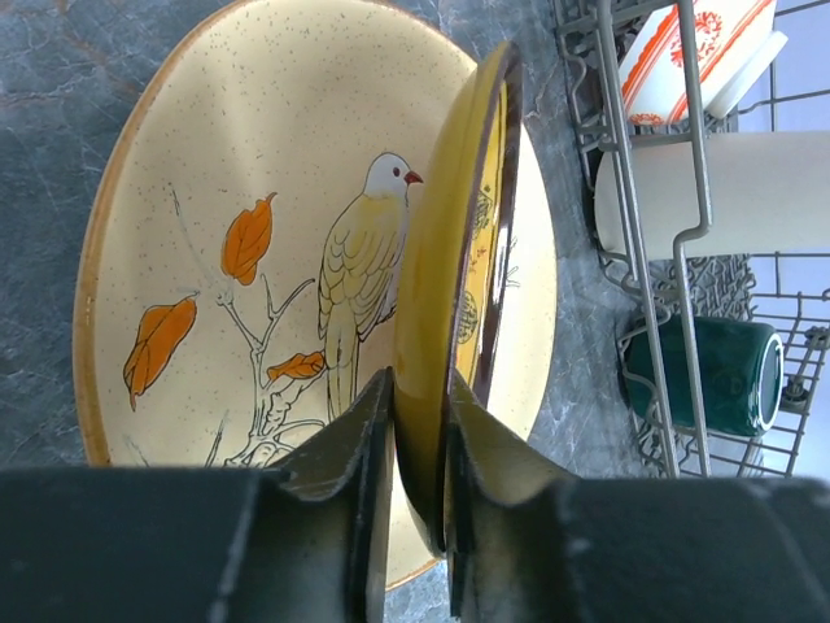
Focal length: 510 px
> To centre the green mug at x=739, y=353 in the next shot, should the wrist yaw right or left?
right
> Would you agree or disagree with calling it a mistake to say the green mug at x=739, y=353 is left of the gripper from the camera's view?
agree
